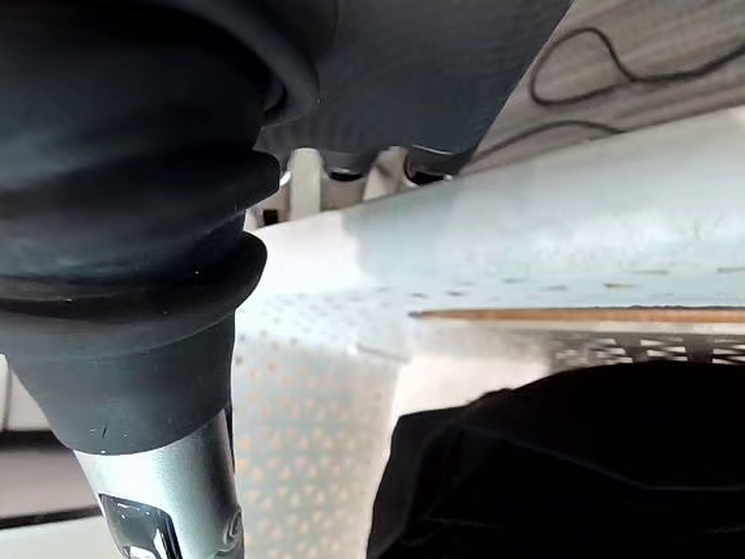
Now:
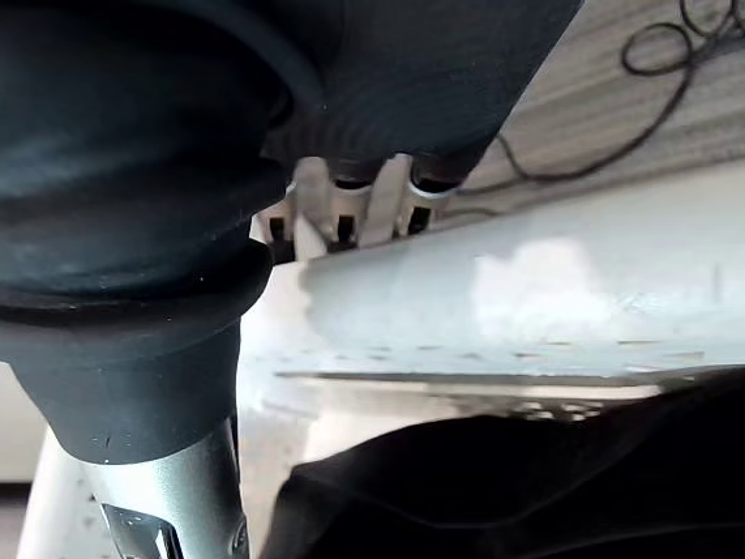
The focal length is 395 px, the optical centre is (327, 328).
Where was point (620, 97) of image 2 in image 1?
out of view
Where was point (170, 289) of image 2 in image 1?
on the gripper
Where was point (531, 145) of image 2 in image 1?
[638, 41]
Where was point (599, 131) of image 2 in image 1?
[723, 19]
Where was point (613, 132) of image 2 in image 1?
[741, 21]
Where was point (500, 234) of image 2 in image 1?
moved
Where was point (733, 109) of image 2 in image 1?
out of view
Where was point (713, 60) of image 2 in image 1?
out of view
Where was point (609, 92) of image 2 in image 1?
out of view
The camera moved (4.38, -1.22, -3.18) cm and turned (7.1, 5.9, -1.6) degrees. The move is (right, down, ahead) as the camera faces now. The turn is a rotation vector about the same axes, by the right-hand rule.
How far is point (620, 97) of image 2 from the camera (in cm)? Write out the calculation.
Same point in image 1: out of view, so can't triangulate
Depth ~ 60.1 cm
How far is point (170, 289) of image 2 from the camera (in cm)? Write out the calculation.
Same point in image 1: it moves with the camera, so can't triangulate
Depth ~ 5.5 cm
